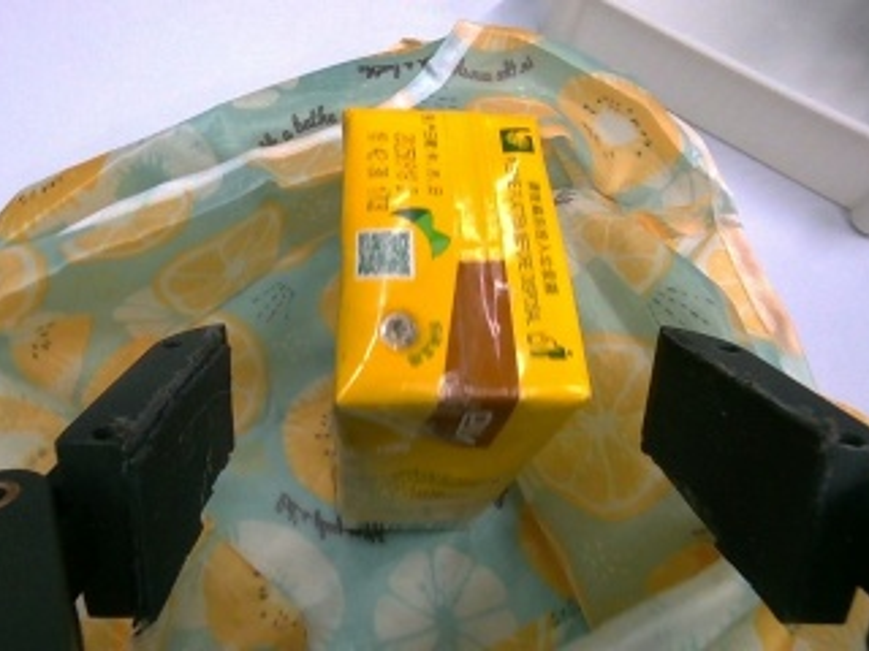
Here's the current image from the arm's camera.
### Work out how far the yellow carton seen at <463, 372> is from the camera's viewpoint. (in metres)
0.091 metres

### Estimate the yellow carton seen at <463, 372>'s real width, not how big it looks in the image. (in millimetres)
38 millimetres

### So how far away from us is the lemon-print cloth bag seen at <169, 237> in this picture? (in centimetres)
15.3 centimetres

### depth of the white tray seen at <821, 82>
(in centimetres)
29.1 centimetres

